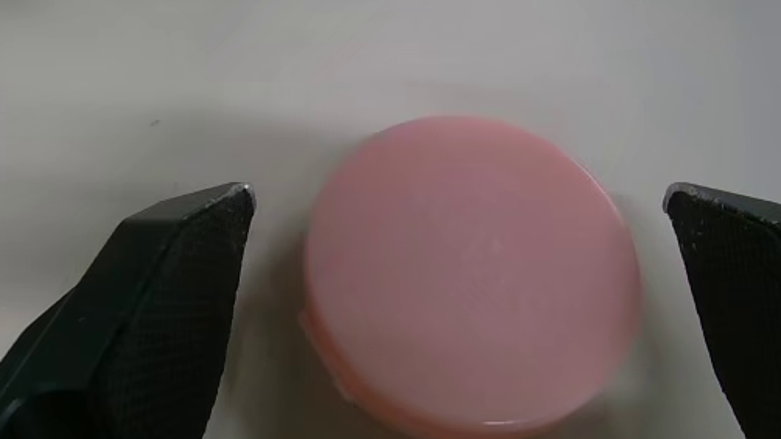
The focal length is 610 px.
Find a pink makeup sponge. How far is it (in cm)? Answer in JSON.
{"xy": [472, 273], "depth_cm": 9.6}
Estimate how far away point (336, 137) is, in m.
0.135
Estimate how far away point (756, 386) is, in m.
0.074
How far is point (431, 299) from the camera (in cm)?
9.3
